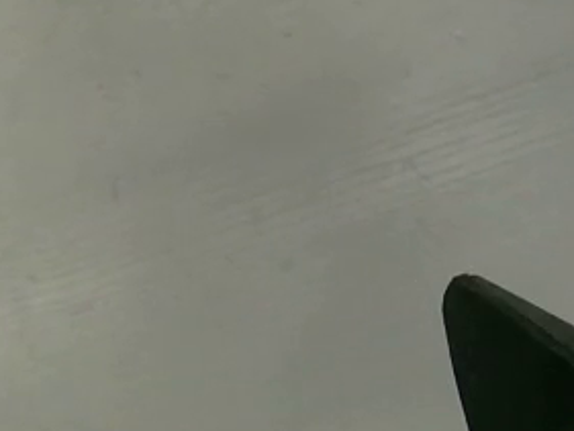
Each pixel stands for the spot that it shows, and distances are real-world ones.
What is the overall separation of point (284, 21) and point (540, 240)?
12.9cm

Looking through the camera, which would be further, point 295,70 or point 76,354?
point 76,354

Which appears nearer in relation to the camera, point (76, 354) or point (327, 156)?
point (327, 156)

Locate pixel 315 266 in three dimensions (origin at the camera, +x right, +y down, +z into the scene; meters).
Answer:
(0.011, 0.020, 0.324)

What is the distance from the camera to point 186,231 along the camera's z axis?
1.052ft

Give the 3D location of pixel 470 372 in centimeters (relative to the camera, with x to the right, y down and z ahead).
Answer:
(3.1, 2.6, 14.0)

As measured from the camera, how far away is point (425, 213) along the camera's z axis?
12.47 inches

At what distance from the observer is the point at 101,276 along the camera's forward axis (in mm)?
327

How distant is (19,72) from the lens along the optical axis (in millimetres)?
304

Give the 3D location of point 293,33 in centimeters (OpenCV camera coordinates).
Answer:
(0.2, -6.8, 29.8)

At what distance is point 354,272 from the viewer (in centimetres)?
32.4

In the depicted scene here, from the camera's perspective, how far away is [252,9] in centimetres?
29.6

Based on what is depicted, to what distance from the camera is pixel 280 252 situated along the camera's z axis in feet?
1.058

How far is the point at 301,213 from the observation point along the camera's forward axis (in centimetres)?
31.8

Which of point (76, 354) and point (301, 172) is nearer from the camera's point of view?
point (301, 172)

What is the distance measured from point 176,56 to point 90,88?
0.036m

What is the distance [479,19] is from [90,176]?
0.160 metres

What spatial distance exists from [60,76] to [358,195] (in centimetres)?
12.5

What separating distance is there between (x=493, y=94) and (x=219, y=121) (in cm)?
10.3

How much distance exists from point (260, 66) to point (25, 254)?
0.124 metres

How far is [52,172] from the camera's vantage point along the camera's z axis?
1.033 feet
